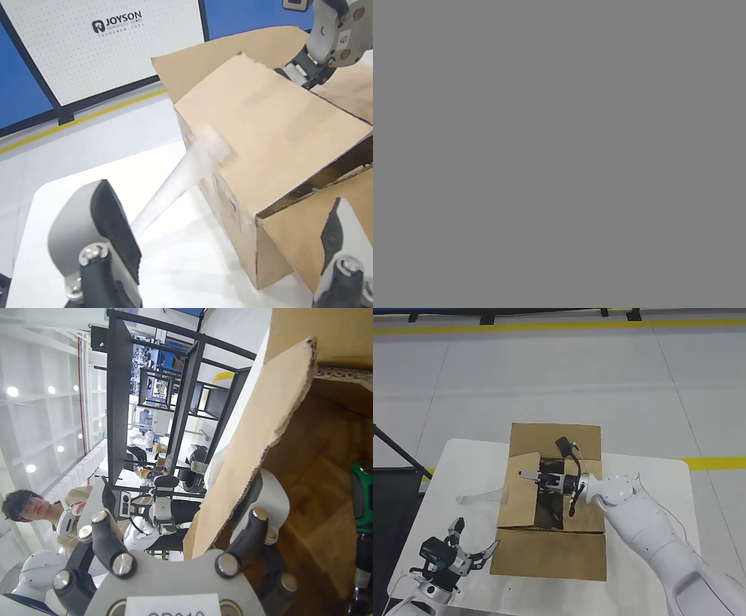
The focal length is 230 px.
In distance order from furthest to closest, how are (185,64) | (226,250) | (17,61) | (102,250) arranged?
1. (17,61)
2. (185,64)
3. (226,250)
4. (102,250)

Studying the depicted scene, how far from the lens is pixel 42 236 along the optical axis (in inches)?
16.55

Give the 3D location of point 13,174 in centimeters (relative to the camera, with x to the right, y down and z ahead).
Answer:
(-123.1, 14.9, 176.3)

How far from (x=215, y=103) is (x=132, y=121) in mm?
1799

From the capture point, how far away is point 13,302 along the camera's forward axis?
0.332 m

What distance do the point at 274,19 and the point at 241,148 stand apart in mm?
2793

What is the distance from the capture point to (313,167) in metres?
0.169

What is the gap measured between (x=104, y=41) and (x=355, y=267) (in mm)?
2350

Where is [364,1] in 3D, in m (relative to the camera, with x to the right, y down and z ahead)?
(0.148, -0.132, 0.182)

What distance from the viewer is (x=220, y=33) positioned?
7.773ft

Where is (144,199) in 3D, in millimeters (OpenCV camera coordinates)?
(-77, 85, 438)

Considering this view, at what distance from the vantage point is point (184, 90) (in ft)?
1.176

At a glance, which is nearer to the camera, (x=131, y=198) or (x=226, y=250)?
(x=226, y=250)

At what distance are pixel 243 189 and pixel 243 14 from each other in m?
2.617

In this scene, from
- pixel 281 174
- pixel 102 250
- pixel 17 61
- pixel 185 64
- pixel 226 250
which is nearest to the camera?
pixel 102 250

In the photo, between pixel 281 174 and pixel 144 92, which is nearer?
pixel 281 174

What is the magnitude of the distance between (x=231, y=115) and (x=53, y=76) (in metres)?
2.232

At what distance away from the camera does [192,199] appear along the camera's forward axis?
0.409m

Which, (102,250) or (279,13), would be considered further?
(279,13)

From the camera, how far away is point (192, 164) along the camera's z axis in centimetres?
24.8

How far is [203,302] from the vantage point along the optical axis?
0.268 m

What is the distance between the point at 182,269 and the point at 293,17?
9.834 feet

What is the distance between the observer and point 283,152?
0.192m
